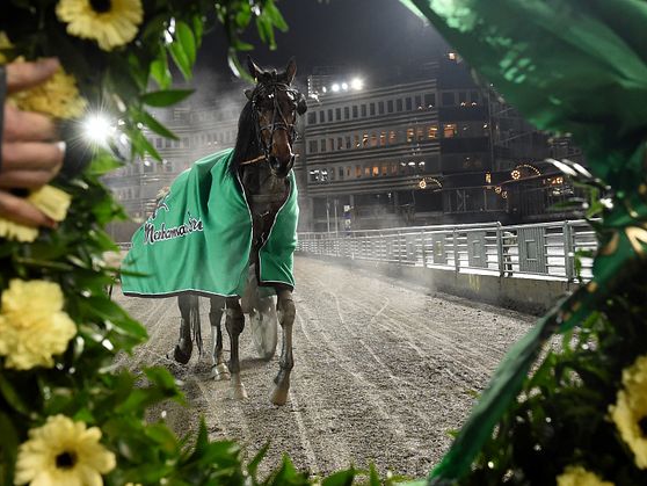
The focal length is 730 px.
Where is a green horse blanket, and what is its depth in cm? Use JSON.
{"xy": [206, 237], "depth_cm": 451.7}
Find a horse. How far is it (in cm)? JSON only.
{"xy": [264, 204], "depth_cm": 436.6}
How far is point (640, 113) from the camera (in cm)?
181.2
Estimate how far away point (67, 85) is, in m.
1.751
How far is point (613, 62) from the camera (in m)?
1.792
